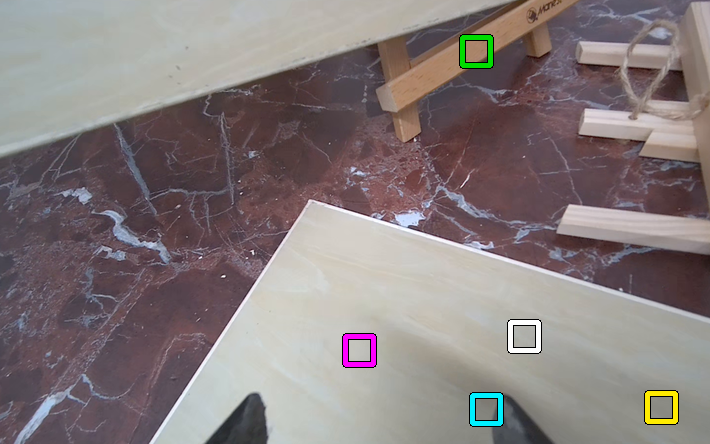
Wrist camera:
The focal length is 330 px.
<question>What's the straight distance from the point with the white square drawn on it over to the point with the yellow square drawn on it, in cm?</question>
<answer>6.0</answer>
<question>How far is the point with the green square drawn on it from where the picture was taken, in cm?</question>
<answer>24.8</answer>
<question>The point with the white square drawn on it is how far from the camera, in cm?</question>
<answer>17.0</answer>
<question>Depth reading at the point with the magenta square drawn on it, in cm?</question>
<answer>18.8</answer>
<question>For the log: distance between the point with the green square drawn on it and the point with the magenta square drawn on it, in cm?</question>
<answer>21.9</answer>
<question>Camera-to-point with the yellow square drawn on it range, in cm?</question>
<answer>14.0</answer>
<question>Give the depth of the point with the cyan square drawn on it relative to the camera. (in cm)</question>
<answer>15.7</answer>
